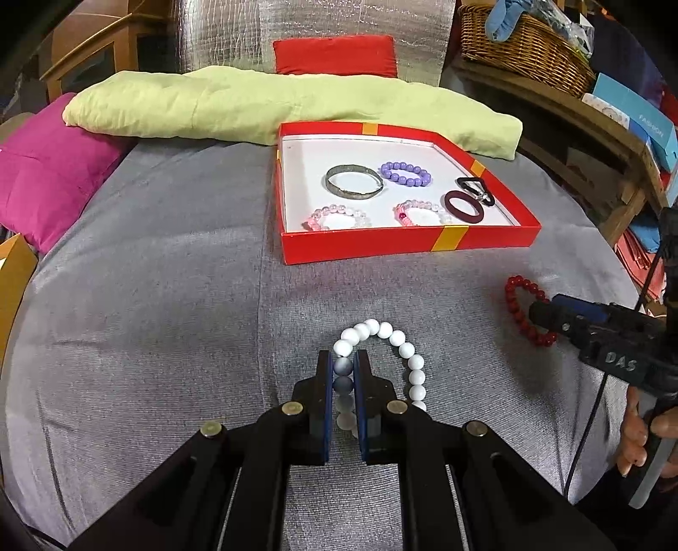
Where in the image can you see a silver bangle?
(353, 182)

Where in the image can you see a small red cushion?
[335,55]

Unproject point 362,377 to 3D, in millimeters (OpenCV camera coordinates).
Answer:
(9, 34, 99)

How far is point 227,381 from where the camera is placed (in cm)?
13.1

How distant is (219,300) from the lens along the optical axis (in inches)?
6.50

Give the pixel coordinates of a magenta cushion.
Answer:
[46,170]

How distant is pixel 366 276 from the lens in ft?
0.615

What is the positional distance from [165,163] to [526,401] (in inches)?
19.64

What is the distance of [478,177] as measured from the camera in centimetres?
27.8

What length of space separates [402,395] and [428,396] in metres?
0.016

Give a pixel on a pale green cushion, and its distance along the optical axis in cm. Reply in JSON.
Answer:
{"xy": [254, 106], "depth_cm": 28.5}

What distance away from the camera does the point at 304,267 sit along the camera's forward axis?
190 mm

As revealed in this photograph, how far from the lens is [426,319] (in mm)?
166

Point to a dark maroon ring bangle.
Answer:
[463, 207]

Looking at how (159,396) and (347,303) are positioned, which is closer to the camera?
(159,396)

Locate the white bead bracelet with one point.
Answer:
[400,351]

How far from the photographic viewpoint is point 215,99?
259mm

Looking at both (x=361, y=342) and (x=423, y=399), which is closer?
(x=423, y=399)

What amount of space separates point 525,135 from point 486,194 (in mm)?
863

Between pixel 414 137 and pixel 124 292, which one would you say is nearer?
pixel 124 292

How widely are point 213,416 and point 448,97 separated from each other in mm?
605

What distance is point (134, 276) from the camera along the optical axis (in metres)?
0.171

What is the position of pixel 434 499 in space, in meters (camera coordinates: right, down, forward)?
(0.021, 0.046, 0.041)
